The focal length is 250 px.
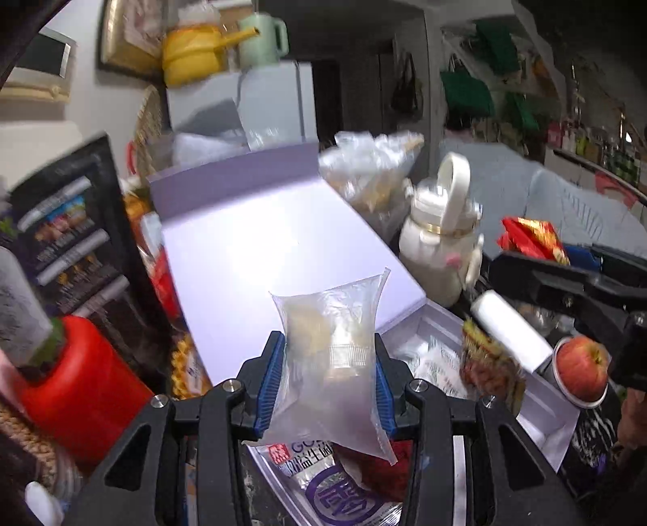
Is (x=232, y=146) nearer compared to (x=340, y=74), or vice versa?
(x=232, y=146)

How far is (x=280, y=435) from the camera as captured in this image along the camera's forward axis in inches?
3.36

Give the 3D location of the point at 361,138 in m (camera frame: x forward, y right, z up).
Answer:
(0.345, 0.062, 0.212)

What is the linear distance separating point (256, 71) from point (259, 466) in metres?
0.949

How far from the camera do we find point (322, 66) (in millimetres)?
2633

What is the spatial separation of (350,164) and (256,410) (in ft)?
1.054

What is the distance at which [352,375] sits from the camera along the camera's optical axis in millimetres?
92

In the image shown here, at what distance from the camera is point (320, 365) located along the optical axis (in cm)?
9.4

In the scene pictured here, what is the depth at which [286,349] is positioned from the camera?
106 mm

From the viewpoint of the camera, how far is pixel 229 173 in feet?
0.856

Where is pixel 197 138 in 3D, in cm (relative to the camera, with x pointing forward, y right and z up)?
(33.1, -20.6, 22.4)

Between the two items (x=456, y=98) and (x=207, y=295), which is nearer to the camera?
(x=207, y=295)

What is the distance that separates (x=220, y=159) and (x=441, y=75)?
1831 mm

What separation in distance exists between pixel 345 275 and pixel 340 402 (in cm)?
16.5

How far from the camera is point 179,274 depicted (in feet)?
0.695

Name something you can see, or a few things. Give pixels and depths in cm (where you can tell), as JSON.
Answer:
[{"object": "purple-printed pouch", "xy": [324, 482], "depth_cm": 12.2}, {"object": "open box", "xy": [542, 409]}]

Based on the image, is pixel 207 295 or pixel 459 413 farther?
pixel 207 295

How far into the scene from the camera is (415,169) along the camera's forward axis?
1.972 metres
